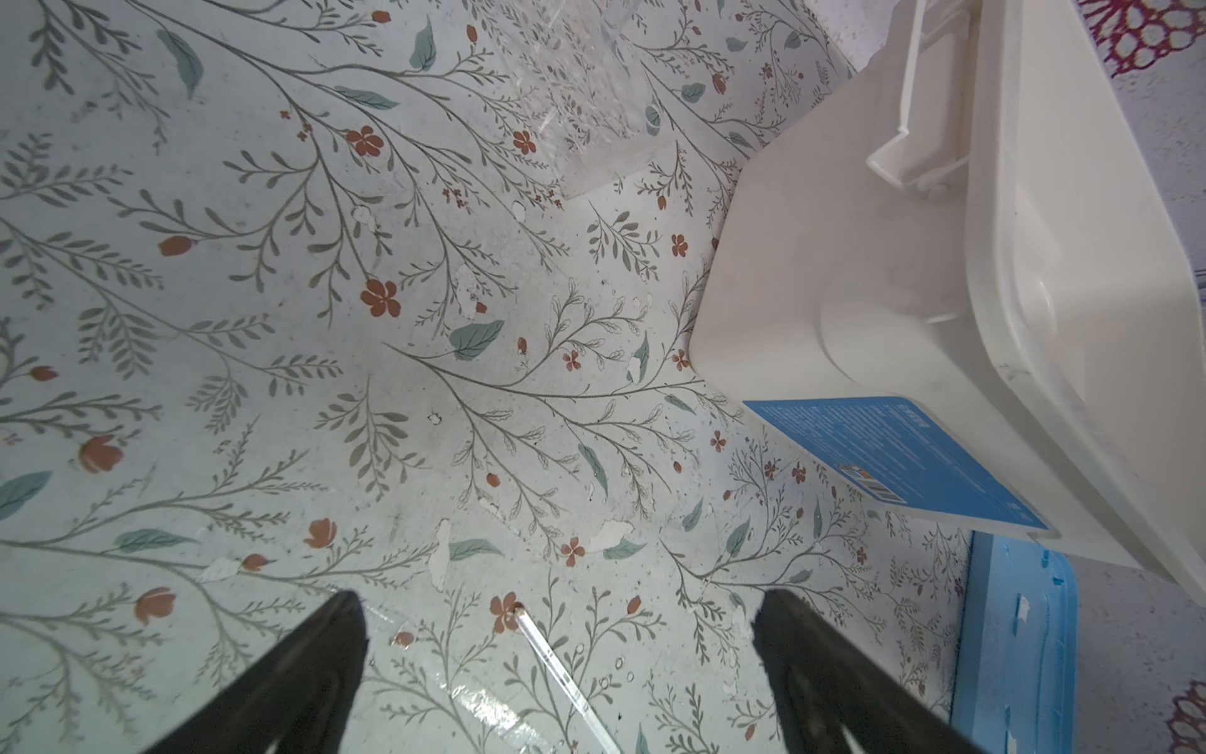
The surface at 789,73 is 0.0 in above the tabletop.
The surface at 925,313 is 5.9 in above the tabletop.
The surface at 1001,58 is 6.8 in above the tabletop.
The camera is 8.8 in above the tabletop.
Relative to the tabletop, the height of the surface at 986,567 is 0.6 in.
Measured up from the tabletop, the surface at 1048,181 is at 5.3 in.
